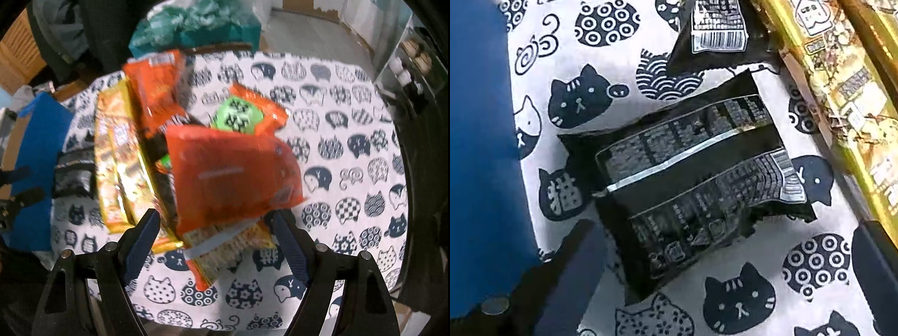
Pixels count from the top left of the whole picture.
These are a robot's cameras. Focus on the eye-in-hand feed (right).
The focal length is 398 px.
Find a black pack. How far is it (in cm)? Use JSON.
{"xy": [691, 175], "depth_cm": 18.0}
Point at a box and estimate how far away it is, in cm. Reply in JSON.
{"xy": [458, 98], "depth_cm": 15.4}
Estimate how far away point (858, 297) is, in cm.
20.1
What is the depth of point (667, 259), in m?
0.169
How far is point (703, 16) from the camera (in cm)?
20.8
